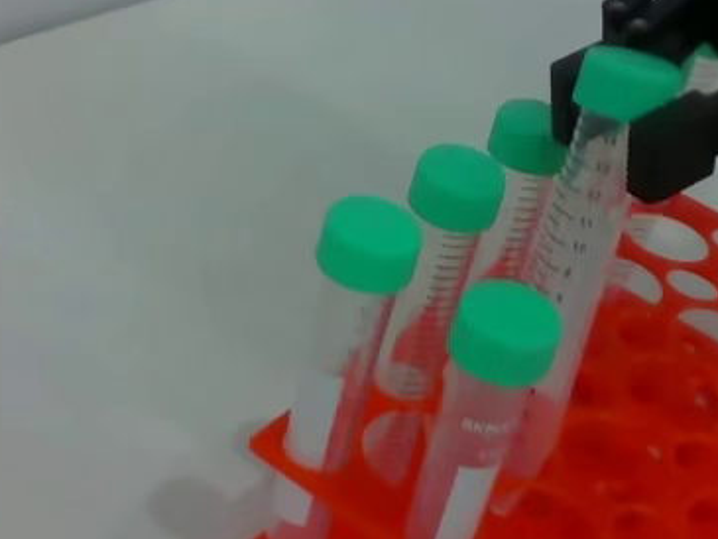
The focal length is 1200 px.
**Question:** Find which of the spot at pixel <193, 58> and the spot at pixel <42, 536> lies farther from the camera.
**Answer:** Of the spot at pixel <193, 58> and the spot at pixel <42, 536>, the one with the larger depth is the spot at pixel <193, 58>.

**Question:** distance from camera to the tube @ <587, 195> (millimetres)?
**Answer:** Relative to the camera, the tube @ <587, 195> sits at a depth of 269mm.

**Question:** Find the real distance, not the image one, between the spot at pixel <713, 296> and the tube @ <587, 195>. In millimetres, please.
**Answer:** The 3D distance between the spot at pixel <713, 296> and the tube @ <587, 195> comes to 126mm.

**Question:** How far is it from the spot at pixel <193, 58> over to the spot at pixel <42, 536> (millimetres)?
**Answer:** distance from the spot at pixel <193, 58> to the spot at pixel <42, 536> is roughly 272mm

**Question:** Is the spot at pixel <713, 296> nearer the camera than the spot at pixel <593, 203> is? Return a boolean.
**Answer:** false

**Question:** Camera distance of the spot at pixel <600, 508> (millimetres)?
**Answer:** The range from the camera to the spot at pixel <600, 508> is 281mm.

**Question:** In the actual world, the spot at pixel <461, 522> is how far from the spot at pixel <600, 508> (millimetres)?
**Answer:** The straight-line distance between the spot at pixel <461, 522> and the spot at pixel <600, 508> is 45mm.

